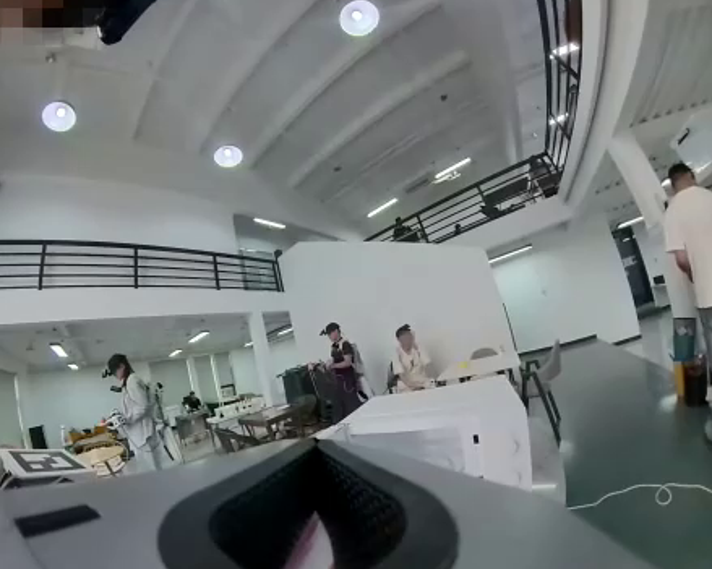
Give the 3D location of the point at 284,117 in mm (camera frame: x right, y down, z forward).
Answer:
(-1350, -3488, 4535)

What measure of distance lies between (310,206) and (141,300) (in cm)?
485.8

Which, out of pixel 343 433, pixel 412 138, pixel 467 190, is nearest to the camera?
pixel 343 433

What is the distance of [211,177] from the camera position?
4.75 metres

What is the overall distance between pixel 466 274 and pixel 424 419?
3115 mm

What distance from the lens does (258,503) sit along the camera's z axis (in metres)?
0.06

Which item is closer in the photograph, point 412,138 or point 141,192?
point 141,192

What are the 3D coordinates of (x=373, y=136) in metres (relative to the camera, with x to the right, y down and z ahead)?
(0.478, -3.472, 5.507)

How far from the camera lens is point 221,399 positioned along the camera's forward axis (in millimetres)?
4979

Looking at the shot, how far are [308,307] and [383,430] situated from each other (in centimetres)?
414.7

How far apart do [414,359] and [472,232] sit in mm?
2956

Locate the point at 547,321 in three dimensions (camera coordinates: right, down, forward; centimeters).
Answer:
(391.8, 62.2, 440.7)

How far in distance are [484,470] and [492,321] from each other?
2.96 meters

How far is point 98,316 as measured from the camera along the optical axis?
2436 millimetres

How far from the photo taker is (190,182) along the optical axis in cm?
433.9

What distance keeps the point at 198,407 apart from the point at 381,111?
26.048 ft

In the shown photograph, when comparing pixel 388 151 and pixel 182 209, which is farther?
pixel 388 151

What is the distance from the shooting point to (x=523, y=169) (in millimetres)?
4277

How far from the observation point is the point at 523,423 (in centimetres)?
39.3

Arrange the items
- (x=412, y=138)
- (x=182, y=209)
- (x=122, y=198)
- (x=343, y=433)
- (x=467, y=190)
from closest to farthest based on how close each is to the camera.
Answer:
(x=343, y=433) → (x=122, y=198) → (x=182, y=209) → (x=467, y=190) → (x=412, y=138)

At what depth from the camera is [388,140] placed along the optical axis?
565.9cm

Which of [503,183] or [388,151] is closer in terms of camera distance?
[503,183]

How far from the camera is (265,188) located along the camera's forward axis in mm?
5749
